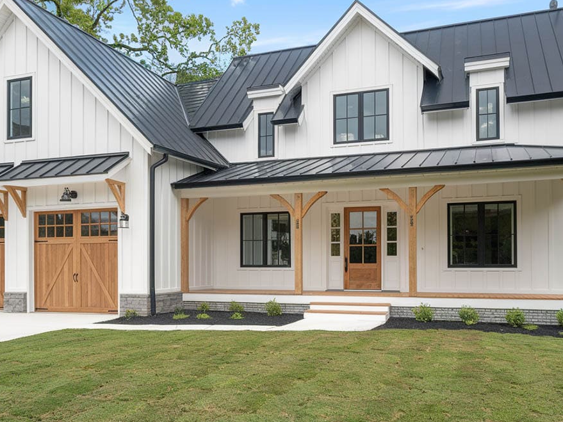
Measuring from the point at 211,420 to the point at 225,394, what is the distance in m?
0.75

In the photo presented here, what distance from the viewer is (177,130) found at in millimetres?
14797

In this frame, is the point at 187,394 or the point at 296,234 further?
the point at 296,234

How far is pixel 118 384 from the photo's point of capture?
6.17 m

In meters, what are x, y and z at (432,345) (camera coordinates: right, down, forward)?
(2.14, 1.91, 8.37)

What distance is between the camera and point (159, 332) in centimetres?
992

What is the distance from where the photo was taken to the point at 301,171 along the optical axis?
13075 mm

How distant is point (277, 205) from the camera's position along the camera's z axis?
15161mm

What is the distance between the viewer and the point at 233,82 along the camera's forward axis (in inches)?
682

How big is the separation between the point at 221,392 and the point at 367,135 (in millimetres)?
9550

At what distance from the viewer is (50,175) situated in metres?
12.6

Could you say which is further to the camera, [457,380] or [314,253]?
[314,253]

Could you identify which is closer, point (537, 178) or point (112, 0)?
point (537, 178)

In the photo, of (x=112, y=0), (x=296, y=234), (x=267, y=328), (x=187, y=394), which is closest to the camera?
(x=187, y=394)

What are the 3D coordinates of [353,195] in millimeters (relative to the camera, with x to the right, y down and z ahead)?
(1771, -381, 14528)

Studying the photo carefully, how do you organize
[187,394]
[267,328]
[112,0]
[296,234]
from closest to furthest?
[187,394] < [267,328] < [296,234] < [112,0]

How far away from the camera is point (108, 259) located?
13237mm

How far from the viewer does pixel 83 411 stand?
5.29m

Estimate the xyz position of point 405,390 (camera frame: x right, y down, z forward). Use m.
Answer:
(1.25, 1.81, 5.96)

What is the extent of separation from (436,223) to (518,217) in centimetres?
175

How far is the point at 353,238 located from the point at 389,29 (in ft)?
16.6

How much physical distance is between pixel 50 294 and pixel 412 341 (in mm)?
9000

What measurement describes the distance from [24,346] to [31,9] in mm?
9075
